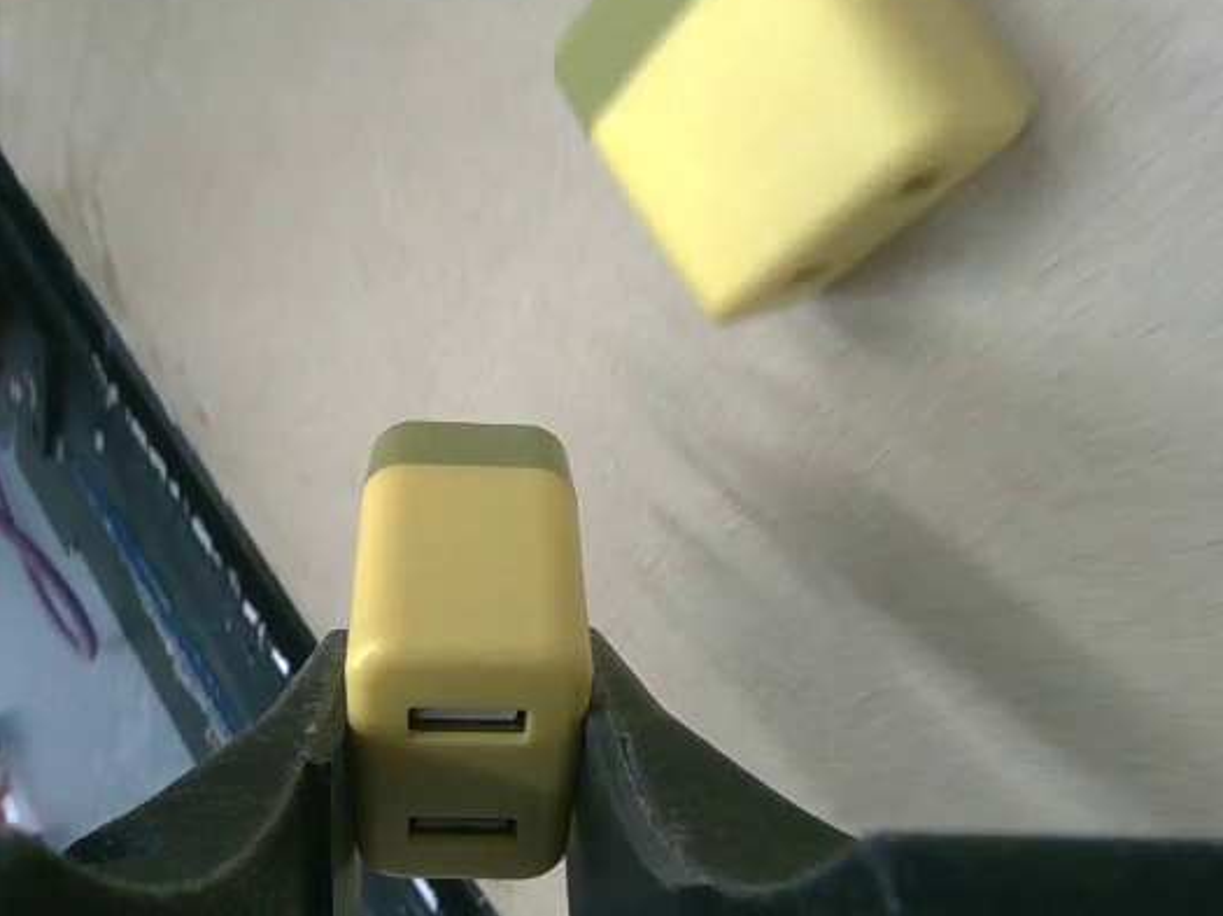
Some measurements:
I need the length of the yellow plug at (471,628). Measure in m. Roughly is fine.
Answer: Roughly 0.05 metres.
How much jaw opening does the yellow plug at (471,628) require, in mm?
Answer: roughly 26 millimetres
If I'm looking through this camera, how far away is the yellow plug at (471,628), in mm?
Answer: Around 108 millimetres.
